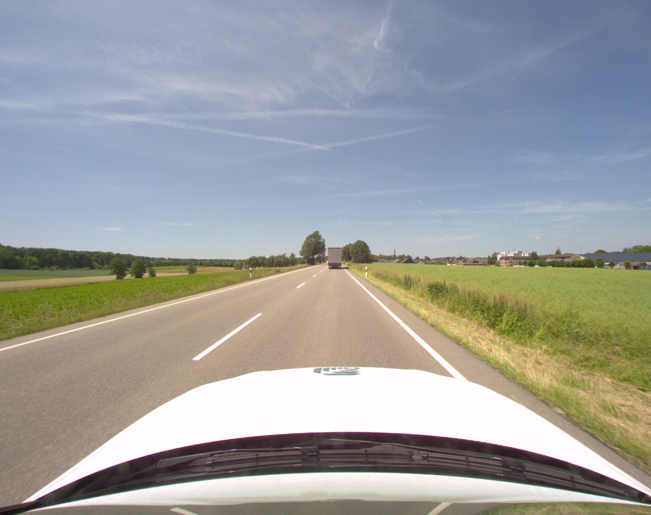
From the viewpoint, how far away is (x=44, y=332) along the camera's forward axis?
666 cm

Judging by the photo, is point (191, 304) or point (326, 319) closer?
point (326, 319)

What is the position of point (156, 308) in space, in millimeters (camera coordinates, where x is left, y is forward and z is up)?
(5771, 9847, -1708)

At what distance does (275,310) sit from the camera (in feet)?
29.6

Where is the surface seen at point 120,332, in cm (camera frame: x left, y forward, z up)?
(455, 642, -166)

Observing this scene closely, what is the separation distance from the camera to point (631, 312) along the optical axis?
7493mm

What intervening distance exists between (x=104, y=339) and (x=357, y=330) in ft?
17.1

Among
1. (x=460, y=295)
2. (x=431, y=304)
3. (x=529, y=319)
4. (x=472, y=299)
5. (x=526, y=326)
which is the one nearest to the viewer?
(x=526, y=326)

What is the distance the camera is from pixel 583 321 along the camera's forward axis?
288 inches

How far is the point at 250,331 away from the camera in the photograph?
6318mm

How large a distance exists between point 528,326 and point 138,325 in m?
9.86

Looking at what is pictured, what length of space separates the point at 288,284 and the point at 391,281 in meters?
8.40

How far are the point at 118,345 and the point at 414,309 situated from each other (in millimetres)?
7220

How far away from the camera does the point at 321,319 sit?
747 cm

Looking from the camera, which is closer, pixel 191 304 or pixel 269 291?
pixel 191 304

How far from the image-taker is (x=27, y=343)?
5.70m

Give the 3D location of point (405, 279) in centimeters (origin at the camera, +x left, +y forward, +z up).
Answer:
(-479, 1669, -132)

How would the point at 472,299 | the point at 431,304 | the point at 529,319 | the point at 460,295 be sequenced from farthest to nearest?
the point at 431,304
the point at 460,295
the point at 472,299
the point at 529,319

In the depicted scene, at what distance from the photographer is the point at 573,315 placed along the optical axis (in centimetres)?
788

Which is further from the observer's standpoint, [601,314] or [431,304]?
[431,304]

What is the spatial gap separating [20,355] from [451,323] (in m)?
8.39

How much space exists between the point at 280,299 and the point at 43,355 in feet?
23.8

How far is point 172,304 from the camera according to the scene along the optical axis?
10652 mm
